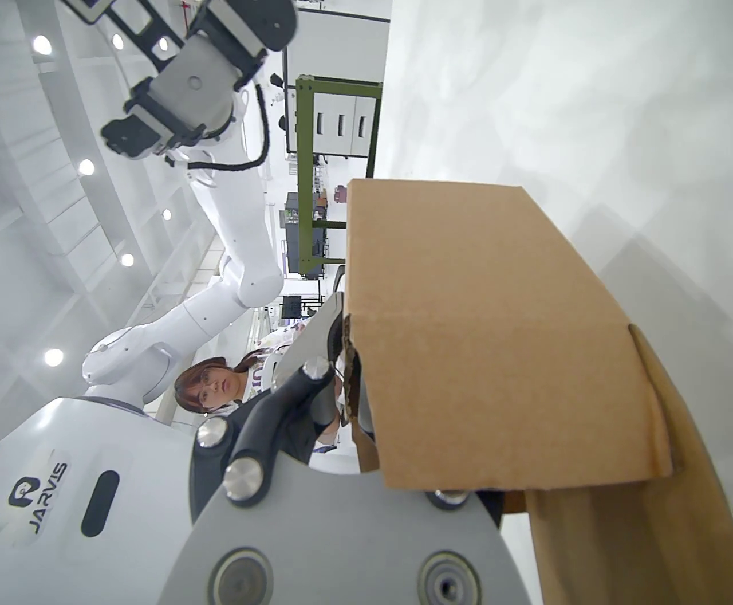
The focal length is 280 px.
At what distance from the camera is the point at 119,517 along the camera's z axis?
274 millimetres

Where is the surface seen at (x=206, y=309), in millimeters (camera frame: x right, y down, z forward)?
(-294, 43, 506)

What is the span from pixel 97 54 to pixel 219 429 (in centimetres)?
612.1

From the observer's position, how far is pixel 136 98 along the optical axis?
0.541 feet

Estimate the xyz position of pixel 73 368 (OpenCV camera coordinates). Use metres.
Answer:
(-4.194, 1.189, 3.599)

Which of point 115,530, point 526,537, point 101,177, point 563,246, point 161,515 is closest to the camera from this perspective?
point 563,246

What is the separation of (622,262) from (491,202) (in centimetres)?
7.1

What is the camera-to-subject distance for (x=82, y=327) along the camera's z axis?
3.775 m

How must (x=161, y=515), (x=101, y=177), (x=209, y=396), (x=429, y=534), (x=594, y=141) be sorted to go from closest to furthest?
(x=429, y=534) < (x=594, y=141) < (x=161, y=515) < (x=209, y=396) < (x=101, y=177)

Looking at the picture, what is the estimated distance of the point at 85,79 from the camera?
3.379 m

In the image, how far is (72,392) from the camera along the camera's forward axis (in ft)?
11.633

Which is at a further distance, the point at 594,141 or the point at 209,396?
the point at 209,396

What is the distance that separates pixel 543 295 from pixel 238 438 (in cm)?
9.5

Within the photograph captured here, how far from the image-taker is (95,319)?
396.3 cm

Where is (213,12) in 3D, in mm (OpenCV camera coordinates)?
(-92, -171, 154)

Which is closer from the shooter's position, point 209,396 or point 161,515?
point 161,515

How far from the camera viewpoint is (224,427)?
0.226ft

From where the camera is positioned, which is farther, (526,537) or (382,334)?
(526,537)

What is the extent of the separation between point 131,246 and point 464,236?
5.988 meters

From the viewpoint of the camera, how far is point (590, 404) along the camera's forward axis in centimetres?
6.1

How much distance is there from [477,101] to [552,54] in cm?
7.7

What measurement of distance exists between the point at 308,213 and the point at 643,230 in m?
0.936

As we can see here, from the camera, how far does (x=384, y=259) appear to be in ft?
0.288
